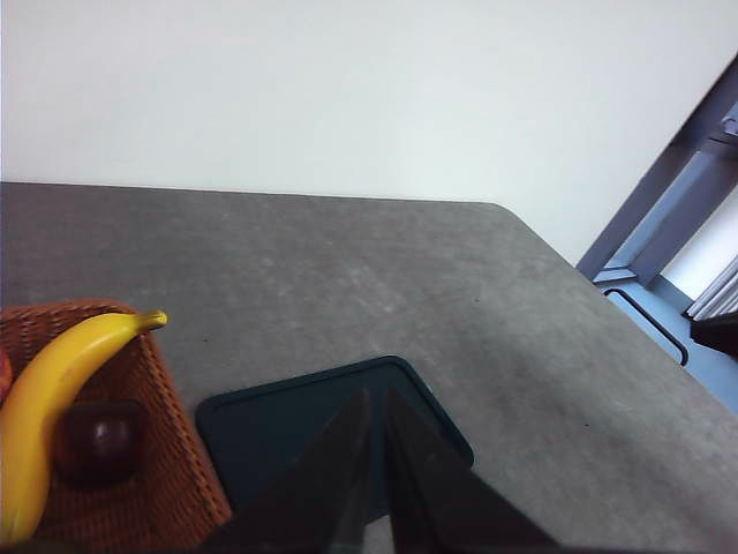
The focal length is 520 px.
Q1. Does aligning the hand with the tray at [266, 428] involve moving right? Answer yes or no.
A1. No

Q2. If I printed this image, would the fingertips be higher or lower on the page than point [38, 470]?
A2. Higher

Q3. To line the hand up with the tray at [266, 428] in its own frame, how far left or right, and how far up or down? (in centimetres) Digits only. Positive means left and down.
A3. (10.4, 23.0)

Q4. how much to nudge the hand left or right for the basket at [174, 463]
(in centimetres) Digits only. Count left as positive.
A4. 15.0

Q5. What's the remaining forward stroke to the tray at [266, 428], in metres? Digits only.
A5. 0.301

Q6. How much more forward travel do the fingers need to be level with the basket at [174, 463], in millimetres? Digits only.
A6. 209

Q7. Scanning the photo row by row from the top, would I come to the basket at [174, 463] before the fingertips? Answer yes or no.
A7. No

